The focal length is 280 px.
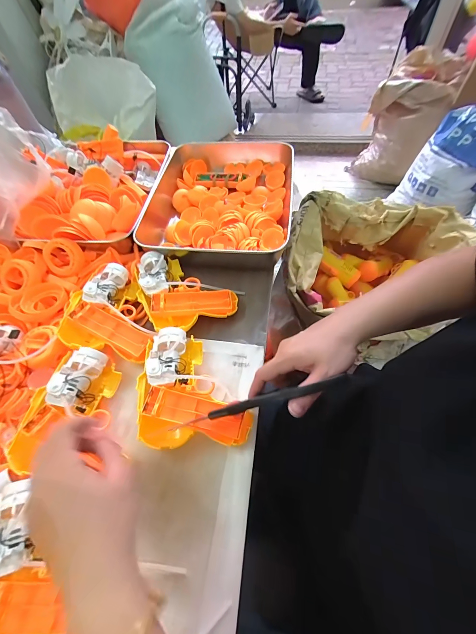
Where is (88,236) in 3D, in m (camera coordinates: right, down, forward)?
(-0.228, -0.123, 0.429)

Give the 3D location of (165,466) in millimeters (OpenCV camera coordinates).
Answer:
(-77, 160, 300)

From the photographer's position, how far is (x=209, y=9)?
189.7cm

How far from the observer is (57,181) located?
0.540 meters

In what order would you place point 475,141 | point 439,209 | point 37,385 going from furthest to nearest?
point 475,141 > point 439,209 > point 37,385

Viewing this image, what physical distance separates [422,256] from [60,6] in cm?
207.2

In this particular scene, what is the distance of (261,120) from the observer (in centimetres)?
218.8

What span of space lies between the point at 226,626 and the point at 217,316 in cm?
30.1

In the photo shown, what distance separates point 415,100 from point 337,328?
171.7 cm

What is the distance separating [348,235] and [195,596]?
0.736 m

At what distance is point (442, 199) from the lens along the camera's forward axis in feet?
4.478

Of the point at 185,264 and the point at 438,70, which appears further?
the point at 438,70

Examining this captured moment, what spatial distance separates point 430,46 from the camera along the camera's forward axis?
1457 mm

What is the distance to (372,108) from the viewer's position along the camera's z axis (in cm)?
155.4

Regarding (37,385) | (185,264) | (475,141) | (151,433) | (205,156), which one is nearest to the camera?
(151,433)

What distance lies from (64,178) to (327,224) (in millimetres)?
580

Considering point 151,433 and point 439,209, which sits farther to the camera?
point 439,209

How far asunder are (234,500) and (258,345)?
0.176 meters

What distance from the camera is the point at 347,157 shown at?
1919 millimetres

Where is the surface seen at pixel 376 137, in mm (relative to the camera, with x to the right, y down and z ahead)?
(845, -1090, 1687)

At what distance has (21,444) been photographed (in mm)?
290

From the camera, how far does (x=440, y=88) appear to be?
1.355 m

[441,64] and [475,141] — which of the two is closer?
[475,141]
